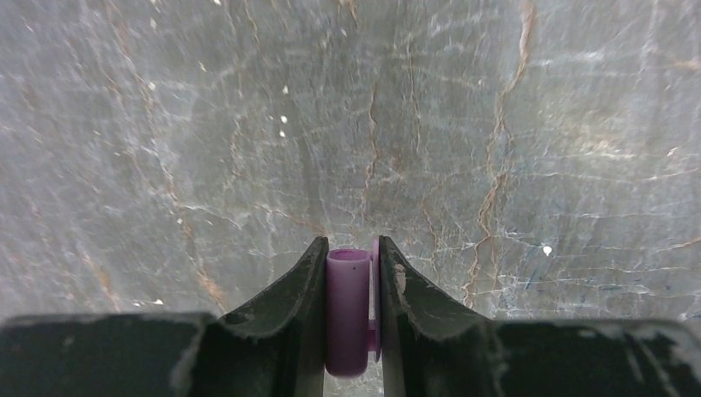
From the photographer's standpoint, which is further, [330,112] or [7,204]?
[7,204]

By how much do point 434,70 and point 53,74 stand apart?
7.91 inches

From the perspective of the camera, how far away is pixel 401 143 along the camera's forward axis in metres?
0.160

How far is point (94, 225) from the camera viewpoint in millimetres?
252

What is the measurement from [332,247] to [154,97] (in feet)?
0.388

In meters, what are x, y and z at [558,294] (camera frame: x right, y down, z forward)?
(0.097, 0.045, 0.170)

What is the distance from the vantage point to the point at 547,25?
12.4cm

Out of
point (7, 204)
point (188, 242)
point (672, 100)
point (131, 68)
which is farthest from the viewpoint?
point (7, 204)

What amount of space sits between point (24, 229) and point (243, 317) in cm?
30.1

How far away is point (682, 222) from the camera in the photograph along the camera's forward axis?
5.51 inches

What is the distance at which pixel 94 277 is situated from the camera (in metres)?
0.282

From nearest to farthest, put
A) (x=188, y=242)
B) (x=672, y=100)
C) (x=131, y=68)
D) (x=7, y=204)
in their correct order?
(x=672, y=100), (x=131, y=68), (x=188, y=242), (x=7, y=204)

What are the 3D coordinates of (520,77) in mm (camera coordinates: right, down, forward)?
(62, -44, 134)

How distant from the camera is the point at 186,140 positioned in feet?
0.638

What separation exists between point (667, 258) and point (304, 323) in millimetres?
154

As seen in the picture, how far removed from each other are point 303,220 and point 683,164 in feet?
0.528

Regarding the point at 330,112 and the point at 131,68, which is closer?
the point at 330,112

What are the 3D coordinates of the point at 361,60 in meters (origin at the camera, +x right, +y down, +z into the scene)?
(0.004, -0.055, 0.149)

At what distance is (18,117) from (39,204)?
65mm

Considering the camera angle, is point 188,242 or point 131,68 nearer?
point 131,68

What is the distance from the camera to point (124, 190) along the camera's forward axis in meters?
0.226

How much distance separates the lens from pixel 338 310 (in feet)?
0.376

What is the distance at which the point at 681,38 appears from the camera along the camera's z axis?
0.115 metres
